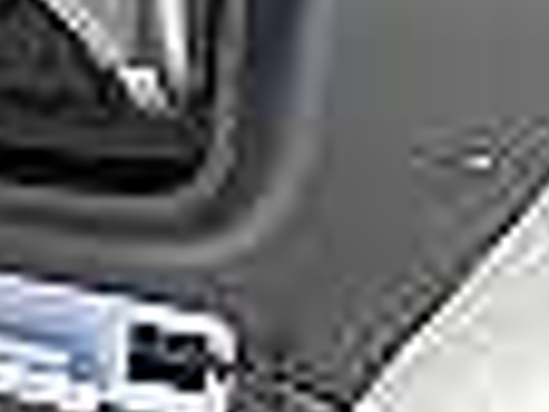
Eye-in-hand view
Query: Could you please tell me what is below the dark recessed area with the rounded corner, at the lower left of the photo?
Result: A pale bluish-white object
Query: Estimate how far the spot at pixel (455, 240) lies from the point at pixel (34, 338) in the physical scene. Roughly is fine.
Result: ~21cm
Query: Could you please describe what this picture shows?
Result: It is a blurry close-up of a dark grey surface with a rounded-corner, dark recessed area at the upper left, a pale bluish-white object with a black patch at the lower left, and a light surface at the lower right.
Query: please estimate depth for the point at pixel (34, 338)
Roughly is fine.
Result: ~45cm
